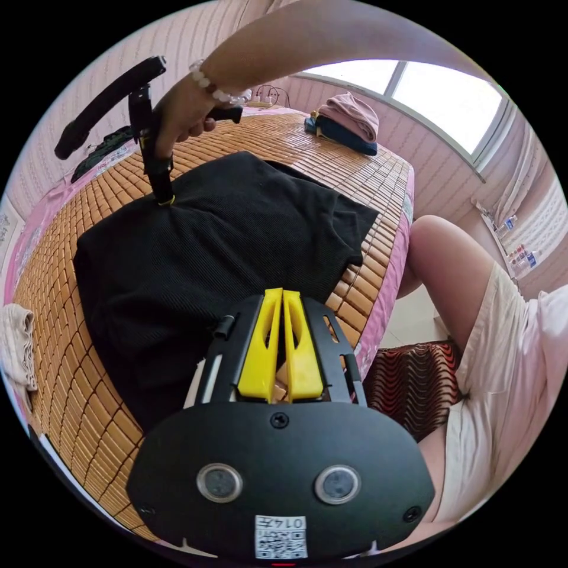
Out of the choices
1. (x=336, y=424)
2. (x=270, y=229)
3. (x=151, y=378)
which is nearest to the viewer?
(x=336, y=424)

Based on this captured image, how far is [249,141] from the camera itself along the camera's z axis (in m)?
0.399

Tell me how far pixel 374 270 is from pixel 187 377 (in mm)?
284

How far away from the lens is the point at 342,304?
20.4 cm

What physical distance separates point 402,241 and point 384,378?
1.059ft

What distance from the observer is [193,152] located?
1.083 ft

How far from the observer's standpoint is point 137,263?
16.5cm

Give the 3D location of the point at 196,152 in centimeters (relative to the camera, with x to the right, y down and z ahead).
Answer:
(-25.0, -38.4, 33.1)

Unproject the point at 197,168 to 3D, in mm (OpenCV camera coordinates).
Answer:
(-170, -233, 244)

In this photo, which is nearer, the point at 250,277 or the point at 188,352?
the point at 188,352

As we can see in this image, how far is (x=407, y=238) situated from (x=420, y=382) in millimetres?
349

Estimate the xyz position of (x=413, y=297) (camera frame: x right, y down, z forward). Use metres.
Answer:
(0.983, 0.060, 1.054)

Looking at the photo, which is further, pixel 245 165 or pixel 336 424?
pixel 245 165

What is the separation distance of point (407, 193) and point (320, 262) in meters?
0.584

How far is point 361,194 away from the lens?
346 millimetres

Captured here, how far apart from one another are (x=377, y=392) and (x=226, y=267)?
0.427m

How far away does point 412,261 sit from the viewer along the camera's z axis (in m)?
0.380

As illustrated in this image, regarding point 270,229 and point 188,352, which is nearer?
point 188,352

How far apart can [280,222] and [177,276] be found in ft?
0.507

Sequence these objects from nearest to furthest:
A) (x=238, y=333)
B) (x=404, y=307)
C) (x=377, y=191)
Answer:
(x=238, y=333) < (x=377, y=191) < (x=404, y=307)

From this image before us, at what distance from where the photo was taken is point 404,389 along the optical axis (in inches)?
10.22

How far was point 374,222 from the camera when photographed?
0.984 feet

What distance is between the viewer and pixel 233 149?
14.09 inches
